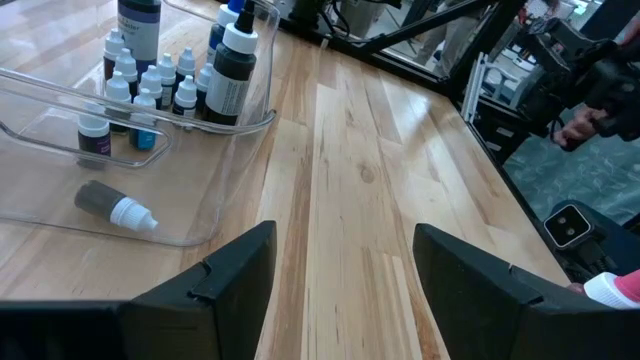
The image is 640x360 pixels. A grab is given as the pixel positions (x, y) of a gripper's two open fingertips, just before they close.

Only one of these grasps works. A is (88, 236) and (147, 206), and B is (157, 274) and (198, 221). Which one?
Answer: A

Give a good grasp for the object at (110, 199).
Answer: [[55, 237], [164, 204]]

